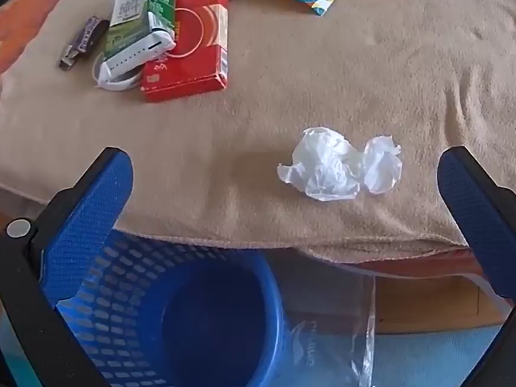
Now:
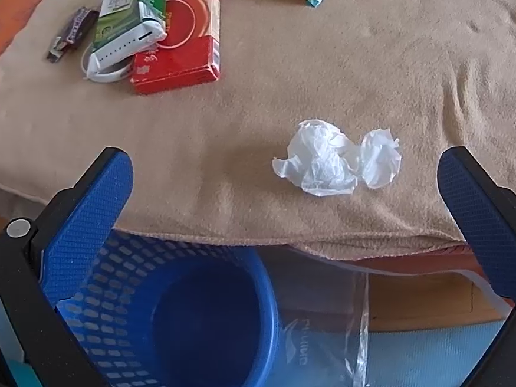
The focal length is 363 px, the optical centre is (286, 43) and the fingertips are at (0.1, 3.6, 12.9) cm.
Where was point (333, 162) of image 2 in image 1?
[336, 168]
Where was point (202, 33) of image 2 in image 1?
[210, 42]
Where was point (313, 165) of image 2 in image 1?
[316, 171]
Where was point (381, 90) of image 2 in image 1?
[384, 97]
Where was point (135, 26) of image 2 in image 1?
[145, 36]
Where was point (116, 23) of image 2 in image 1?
[126, 33]
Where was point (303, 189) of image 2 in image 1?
[307, 194]
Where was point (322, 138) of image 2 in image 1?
[326, 145]
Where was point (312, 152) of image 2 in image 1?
[316, 159]
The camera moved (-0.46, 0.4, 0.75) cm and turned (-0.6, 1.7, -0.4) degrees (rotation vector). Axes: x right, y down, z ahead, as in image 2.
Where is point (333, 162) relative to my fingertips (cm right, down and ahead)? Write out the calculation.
Same point in image 1: (336, 168)
Lens distortion: small
Without the rotation = (336, 168) rotated by (0.6, -1.7, 0.4) degrees = (324, 164)
Disparity in x = 324 - 333 = -9 px, too small to triangulate
Depth by eye: about 21.1 cm
Right of the camera: about 2.9 cm
Down from the camera: about 7.2 cm
Offset = (right, down, depth) - fingertips = (2.9, 7.2, 21.1) - (0.1, 3.6, 12.9) = (2.8, 3.6, 8.2) cm
If I closed now, would that point be between the fingertips? no
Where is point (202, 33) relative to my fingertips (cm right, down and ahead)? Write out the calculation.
Same point in image 1: (210, 42)
Lens distortion: small
Without the rotation = (210, 42) rotated by (0.6, -1.7, 0.4) degrees = (199, 38)
Disparity in y = 38 - 33 = 5 px, too small to triangulate
Depth by eye: about 31.8 cm
Right of the camera = (x - centre x) * depth / focal length = (202 - 286) * 31.8 / 363 = -7.4 cm
Down from the camera = (y - centre y) * depth / focal length = (33 - 43) * 31.8 / 363 = -0.9 cm
Offset = (right, down, depth) - fingertips = (-7.4, -0.9, 31.8) - (0.1, 3.6, 12.9) = (-7.5, -4.5, 18.9) cm
If I closed now, would that point be between the fingertips? no
